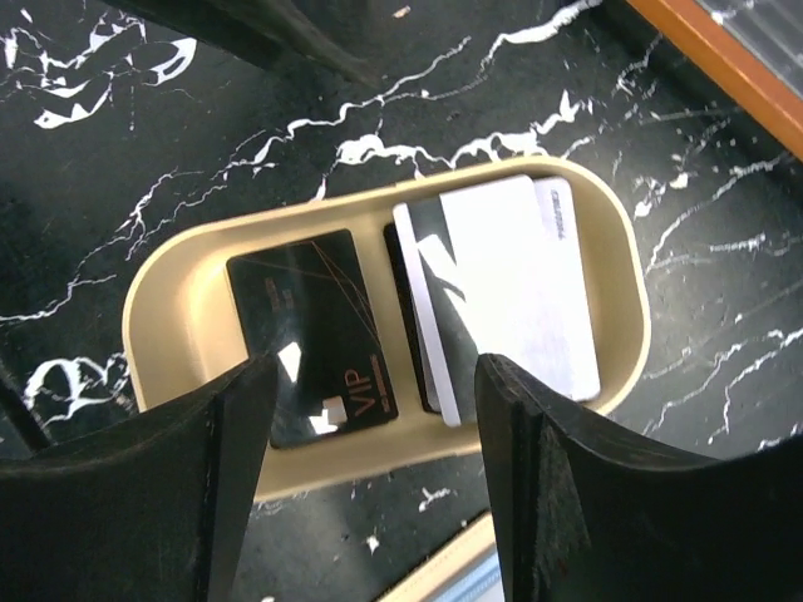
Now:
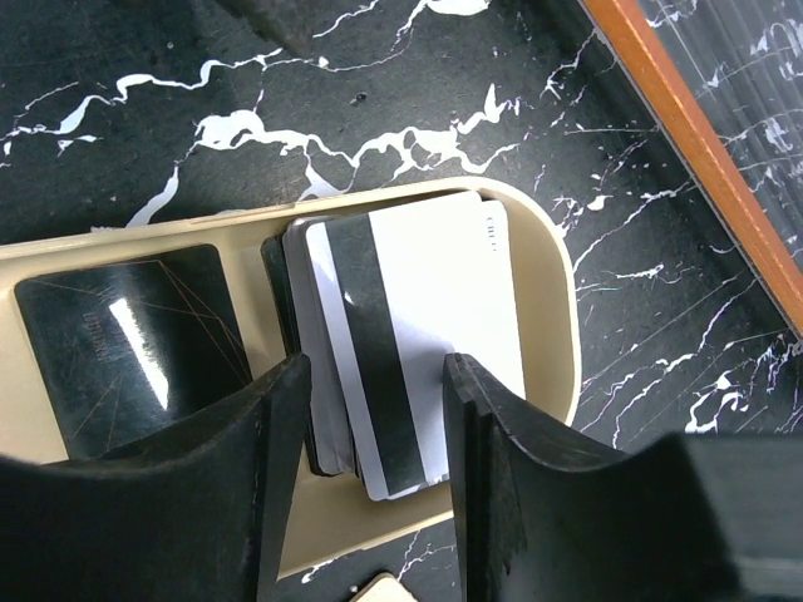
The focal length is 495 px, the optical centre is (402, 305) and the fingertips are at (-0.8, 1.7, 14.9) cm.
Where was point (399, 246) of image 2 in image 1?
[471, 219]
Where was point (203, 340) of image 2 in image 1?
[342, 299]
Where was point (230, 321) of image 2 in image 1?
[360, 285]
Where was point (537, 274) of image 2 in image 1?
[603, 243]
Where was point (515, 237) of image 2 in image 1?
[578, 207]
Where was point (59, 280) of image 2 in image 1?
[251, 257]
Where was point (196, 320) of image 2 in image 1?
[337, 284]
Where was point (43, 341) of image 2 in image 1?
[242, 299]
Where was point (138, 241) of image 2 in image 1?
[293, 221]
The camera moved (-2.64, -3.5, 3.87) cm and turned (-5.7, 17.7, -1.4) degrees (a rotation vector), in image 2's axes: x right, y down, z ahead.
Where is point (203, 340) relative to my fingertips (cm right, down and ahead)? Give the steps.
In image 1: (342, 299)
Lens distortion: small
With the camera's turn undone = (342, 299) rotated by (5.7, -17.7, 1.4) degrees = (175, 243)
Parallax in y = 243 - 340 = -97 px
Pixels from centre = 243 - 305 = -62 px
Depth = (focal length * move down - pixels from centre * move ahead) / parallax = (495 * (-3.5) - (-62) * 3.87) / (-97) = (-1732.5 - (-239.94)) / (-97) = -1492.56 / (-97) = 15.4 cm
Right of the camera = (x - centre x) * depth / focal length = (203 - 402) * 15.4 / 495 = -6.2 cm
Down from the camera = (y - centre y) * depth / focal length = (340 - 305) * 15.4 / 495 = 1.1 cm
Offset = (right, down, depth) - fingertips = (-6.2, 1.1, 15.4) - (-0.8, 1.7, 14.9) = (-5.4, -0.6, 0.5) cm
Would closing now pinch that exact spot? no
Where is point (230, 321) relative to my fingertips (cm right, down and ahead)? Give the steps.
In image 1: (360, 285)
Lens distortion: small
With the camera's turn undone = (360, 285) rotated by (5.7, -17.7, 1.4) degrees = (196, 228)
Parallax in y = 228 - 321 = -93 px
Pixels from centre = 228 - 305 = -77 px
Depth = (focal length * move down - pixels from centre * move ahead) / parallax = (495 * (-3.5) - (-77) * 3.87) / (-93) = (-1732.5 - (-297.99)) / (-93) = -1434.51 / (-93) = 15.4 cm
Right of the camera = (x - centre x) * depth / focal length = (230 - 402) * 15.4 / 495 = -5.4 cm
Down from the camera = (y - centre y) * depth / focal length = (321 - 305) * 15.4 / 495 = 0.5 cm
Offset = (right, down, depth) - fingertips = (-5.4, 0.5, 15.4) - (-0.8, 1.7, 14.9) = (-4.6, -1.2, 0.5) cm
Would closing now pinch that exact spot? maybe
